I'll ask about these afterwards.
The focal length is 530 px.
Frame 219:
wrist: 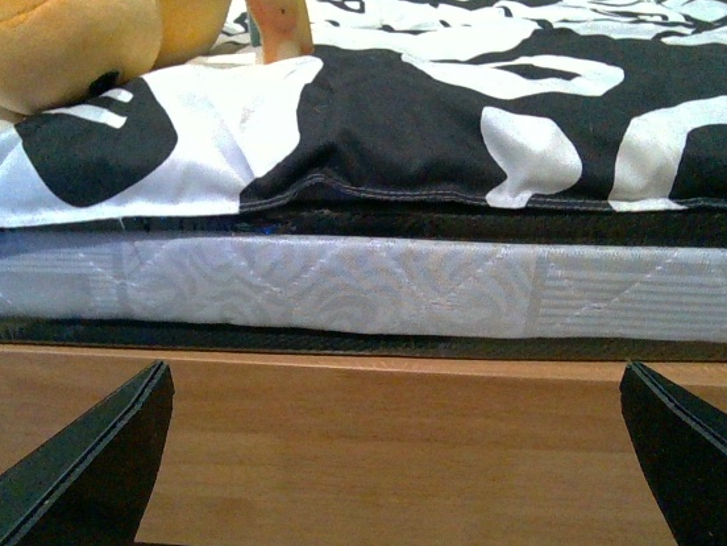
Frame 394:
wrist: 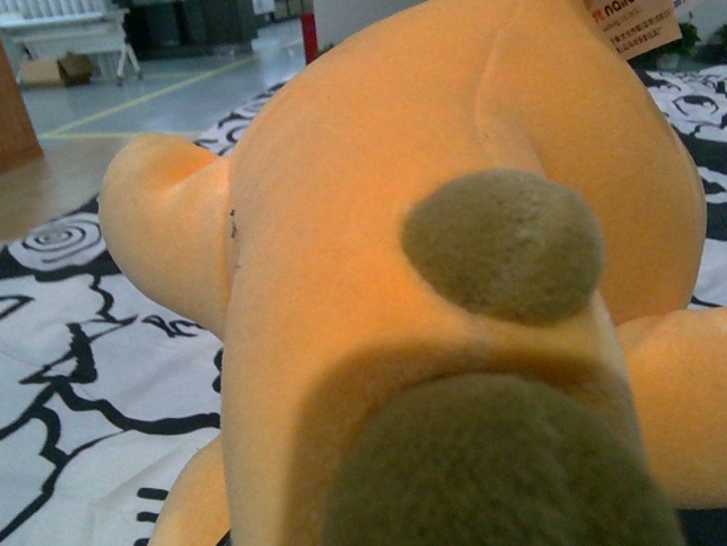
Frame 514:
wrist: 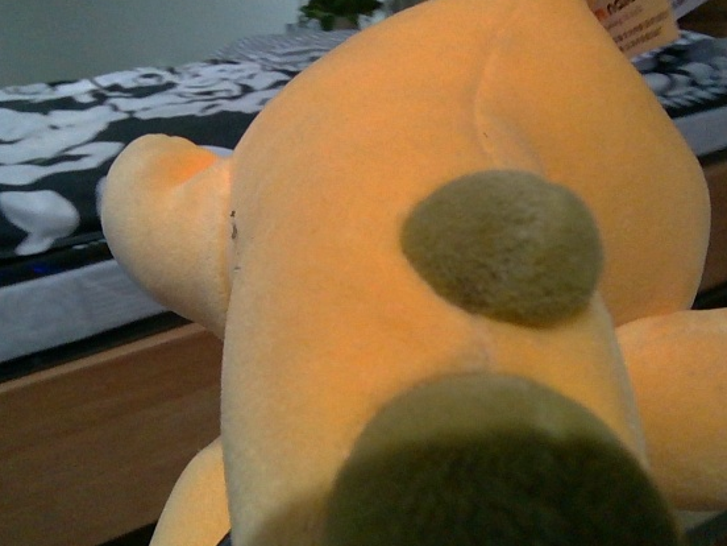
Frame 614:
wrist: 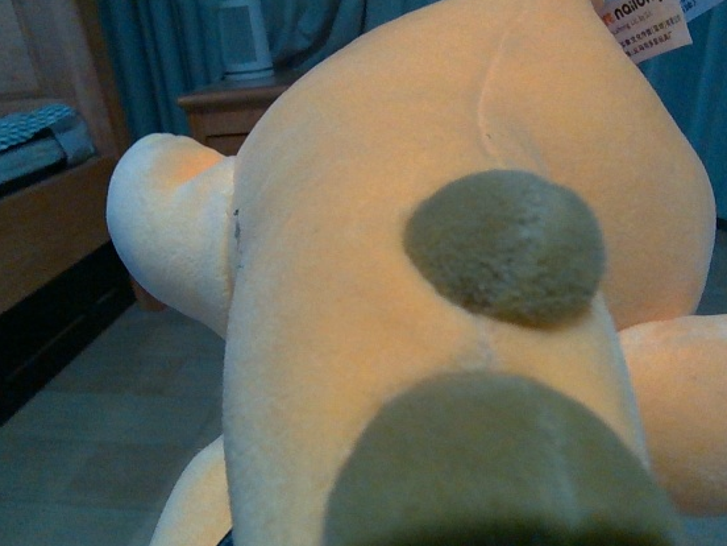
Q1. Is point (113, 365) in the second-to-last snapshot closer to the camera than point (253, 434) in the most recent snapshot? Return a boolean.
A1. False

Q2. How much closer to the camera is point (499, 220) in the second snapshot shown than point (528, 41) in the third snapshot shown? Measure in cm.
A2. 4.1 cm.

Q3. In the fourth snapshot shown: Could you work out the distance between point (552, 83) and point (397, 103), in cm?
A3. 4.1 cm.

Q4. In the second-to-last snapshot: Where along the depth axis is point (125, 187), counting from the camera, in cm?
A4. 13.6 cm.

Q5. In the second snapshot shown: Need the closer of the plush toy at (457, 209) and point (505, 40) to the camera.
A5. The plush toy at (457, 209).

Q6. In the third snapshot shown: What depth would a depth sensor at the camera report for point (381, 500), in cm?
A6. 5.7 cm.

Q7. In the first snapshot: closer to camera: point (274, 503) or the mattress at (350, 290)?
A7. The mattress at (350, 290).

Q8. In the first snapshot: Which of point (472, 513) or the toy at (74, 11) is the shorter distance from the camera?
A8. The toy at (74, 11).

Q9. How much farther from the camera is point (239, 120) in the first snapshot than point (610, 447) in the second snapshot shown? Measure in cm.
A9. 17.8 cm.

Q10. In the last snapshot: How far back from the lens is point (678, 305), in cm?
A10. 11.8 cm.

